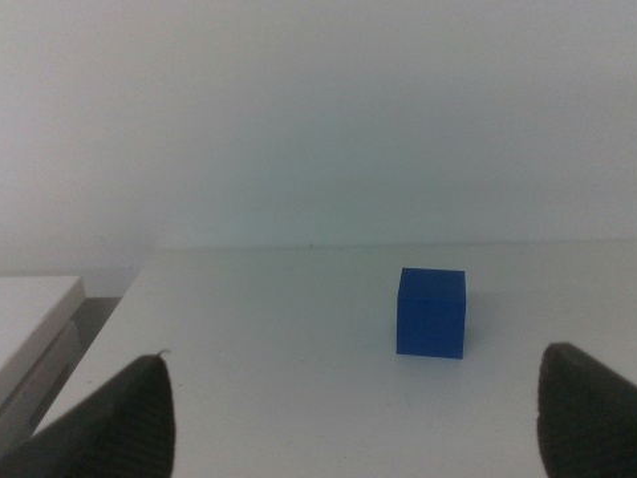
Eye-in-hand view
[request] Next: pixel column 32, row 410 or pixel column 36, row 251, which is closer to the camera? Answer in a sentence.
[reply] From the camera's viewpoint, the closer of pixel column 32, row 410 and pixel column 36, row 251 is pixel column 32, row 410.
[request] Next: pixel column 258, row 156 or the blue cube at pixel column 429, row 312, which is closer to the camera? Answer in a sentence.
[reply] From the camera's viewpoint, the closer of pixel column 258, row 156 and the blue cube at pixel column 429, row 312 is the blue cube at pixel column 429, row 312.
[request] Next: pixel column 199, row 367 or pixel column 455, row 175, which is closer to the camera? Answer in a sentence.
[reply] From the camera's viewpoint, the closer of pixel column 199, row 367 and pixel column 455, row 175 is pixel column 199, row 367.
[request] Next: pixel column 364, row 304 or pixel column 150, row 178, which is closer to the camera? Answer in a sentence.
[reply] From the camera's viewpoint, the closer of pixel column 364, row 304 and pixel column 150, row 178 is pixel column 364, row 304.
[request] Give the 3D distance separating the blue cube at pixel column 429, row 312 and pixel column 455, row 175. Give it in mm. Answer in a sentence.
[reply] A string stretched from the blue cube at pixel column 429, row 312 to pixel column 455, row 175 would measure 206 millimetres.
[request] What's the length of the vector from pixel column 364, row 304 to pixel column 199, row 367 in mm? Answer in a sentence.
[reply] Pixel column 364, row 304 and pixel column 199, row 367 are 155 millimetres apart.
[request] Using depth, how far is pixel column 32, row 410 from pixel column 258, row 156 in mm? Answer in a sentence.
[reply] Pixel column 32, row 410 and pixel column 258, row 156 are 303 millimetres apart.
